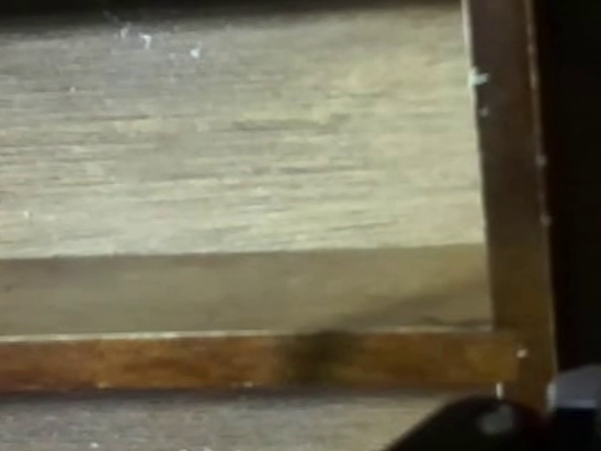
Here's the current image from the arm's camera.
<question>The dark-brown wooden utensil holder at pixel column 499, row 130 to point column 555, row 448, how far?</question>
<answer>4.4 centimeters</answer>
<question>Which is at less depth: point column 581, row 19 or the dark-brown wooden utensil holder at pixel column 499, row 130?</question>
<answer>the dark-brown wooden utensil holder at pixel column 499, row 130</answer>
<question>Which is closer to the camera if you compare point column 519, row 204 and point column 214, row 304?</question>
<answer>point column 519, row 204</answer>
